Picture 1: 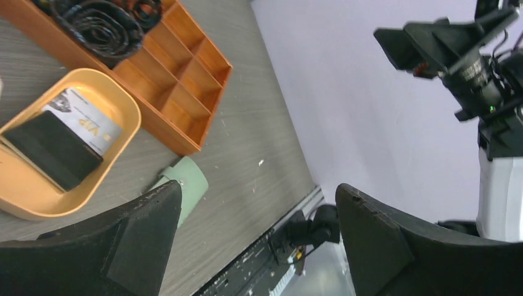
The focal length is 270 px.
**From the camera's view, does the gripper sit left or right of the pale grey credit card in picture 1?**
right

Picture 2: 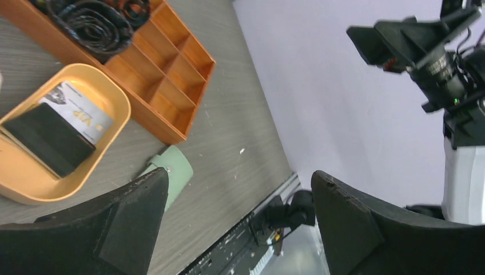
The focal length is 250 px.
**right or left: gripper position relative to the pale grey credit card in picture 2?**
right

